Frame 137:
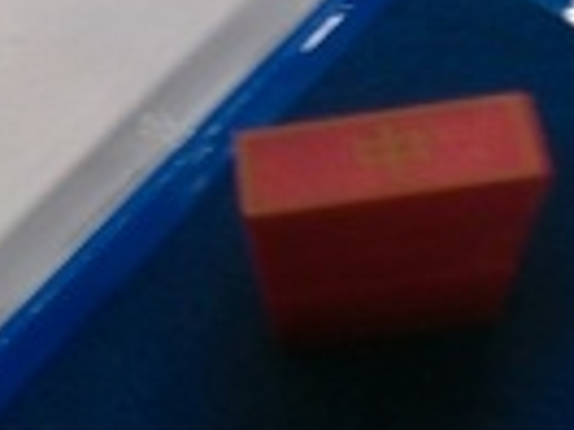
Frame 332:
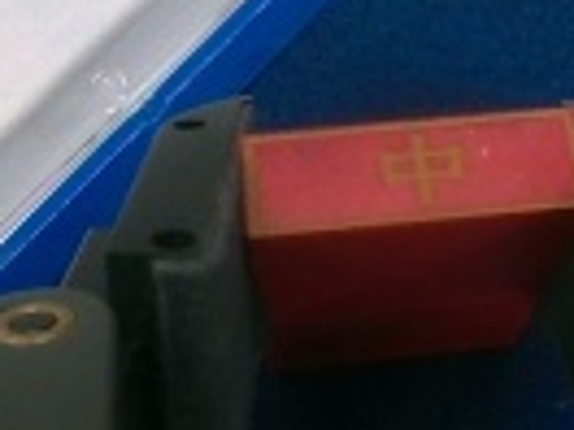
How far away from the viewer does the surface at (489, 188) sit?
8.2 centimeters
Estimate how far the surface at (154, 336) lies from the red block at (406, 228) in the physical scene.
2.3 centimeters
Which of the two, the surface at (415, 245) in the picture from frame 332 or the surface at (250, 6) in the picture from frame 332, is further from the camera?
The surface at (250, 6) in the picture from frame 332
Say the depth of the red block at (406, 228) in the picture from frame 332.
8.1 centimeters
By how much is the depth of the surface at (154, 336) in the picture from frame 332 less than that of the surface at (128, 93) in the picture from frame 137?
10.0 centimeters
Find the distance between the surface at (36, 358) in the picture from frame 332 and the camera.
7.1 centimeters
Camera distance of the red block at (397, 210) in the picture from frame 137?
10.3 centimeters
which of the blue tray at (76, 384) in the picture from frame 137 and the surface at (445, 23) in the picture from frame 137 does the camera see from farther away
The surface at (445, 23) in the picture from frame 137
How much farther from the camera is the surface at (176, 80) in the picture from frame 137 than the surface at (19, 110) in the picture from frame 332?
2.6 centimeters
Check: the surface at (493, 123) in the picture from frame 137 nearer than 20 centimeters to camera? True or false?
True
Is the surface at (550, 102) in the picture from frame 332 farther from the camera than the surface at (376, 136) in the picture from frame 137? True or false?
True
